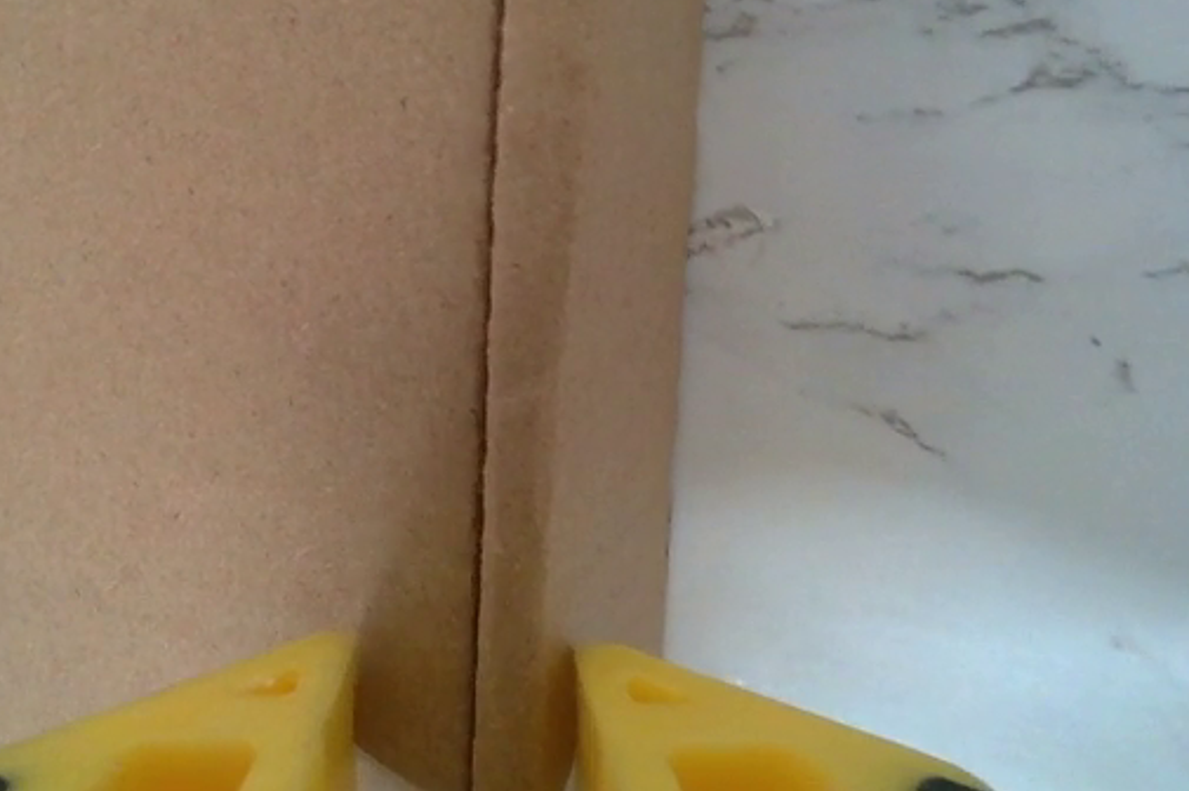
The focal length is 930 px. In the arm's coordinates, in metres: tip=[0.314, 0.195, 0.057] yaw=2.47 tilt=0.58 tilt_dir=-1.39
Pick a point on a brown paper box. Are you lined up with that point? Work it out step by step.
Brown paper box: at (203, 125)
Spot straight below the gripper: (466, 685)
Offset right in the picture ≈ -0.030 m
Offset up in the picture ≈ 0.057 m
Picture right, in the arm's axes = (cos(yaw), sin(yaw)) = (cos(2.47), sin(2.47)) = (-0.783, 0.622)
Picture up, in the arm's axes = (-sin(yaw), cos(yaw)) = (-0.622, -0.783)
Move = offset right * picture right + offset up * picture up = -0.030 * (-0.783, 0.622) + 0.057 * (-0.622, -0.783) = (-0.012, -0.063) m
Target = tip + move = (0.314, 0.195) + (-0.012, -0.063) = (0.302, 0.132) m
Distance to move = sqrt((-0.012)^2 + (-0.063)^2) = 0.064 m
Lined up (within 0.02 m)? 0.064 >= 0.02, so no
